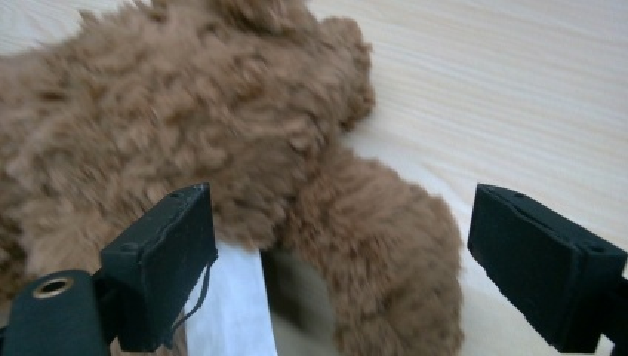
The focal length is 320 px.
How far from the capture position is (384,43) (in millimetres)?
302

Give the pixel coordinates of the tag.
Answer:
(233, 312)

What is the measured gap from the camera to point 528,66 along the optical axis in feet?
0.929

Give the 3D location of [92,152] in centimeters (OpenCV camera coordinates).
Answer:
(-10.1, -1.2, 14.6)

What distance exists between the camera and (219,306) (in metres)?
0.128

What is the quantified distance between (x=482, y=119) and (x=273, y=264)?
0.192 meters

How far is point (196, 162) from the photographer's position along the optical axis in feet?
0.439

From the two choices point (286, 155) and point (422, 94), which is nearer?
point (286, 155)

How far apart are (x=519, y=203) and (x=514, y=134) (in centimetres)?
19.5

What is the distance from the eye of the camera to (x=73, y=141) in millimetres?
146

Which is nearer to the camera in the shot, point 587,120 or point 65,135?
point 65,135

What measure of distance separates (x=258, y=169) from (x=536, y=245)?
0.352ft

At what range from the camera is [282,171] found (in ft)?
0.498

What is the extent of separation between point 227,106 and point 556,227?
0.404ft

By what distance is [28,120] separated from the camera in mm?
150

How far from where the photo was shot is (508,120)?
248mm

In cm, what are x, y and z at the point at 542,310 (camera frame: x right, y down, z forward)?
(4.9, 2.8, 6.8)

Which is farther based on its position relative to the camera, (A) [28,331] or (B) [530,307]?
(B) [530,307]
